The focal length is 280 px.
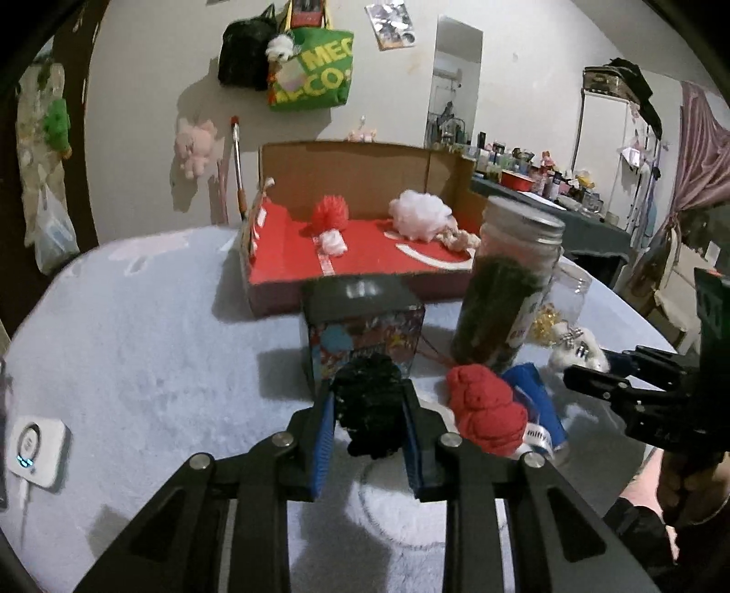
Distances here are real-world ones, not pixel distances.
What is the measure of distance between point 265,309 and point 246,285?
0.093 feet

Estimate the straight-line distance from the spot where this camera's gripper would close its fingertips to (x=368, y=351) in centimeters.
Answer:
3.4

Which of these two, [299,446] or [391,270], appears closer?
[299,446]

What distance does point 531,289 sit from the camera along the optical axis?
0.511ft

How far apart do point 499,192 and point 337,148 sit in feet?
2.649

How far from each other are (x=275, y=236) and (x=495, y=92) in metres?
1.608

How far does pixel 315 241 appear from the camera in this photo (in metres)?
0.374

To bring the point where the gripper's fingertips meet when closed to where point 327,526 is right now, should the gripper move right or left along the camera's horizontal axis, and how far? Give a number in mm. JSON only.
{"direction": "left", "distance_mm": 19}

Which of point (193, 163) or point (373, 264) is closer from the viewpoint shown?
point (373, 264)

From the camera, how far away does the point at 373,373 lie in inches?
4.63

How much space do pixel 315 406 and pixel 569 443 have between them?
18.3cm

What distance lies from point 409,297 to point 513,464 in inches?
4.40

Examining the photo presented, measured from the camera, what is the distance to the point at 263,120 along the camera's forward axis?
932mm

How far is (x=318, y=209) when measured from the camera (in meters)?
0.362

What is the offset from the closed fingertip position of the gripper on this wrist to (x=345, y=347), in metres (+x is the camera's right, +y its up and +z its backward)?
(-0.011, 0.018, -0.022)

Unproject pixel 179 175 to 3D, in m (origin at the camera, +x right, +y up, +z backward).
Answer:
(-0.844, 0.640, -0.946)

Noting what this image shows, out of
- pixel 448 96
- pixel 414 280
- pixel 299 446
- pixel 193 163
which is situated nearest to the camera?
pixel 299 446

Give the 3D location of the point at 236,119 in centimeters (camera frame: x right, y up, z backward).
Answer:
(-54.9, 83.3, -87.4)

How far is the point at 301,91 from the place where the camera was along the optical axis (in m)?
0.777

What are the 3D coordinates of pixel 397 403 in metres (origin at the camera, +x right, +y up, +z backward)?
(0.012, -0.033, -0.104)

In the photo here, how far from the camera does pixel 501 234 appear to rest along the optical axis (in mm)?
151

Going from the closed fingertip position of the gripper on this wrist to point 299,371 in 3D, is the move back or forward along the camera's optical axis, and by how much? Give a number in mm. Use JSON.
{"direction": "forward", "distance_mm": 60}

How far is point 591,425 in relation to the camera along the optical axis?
15.7cm

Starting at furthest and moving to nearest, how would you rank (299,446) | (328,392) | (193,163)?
(193,163), (328,392), (299,446)

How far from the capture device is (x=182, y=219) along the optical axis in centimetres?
107.0

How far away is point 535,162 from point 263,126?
159.7 centimetres

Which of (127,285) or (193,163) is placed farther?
(193,163)
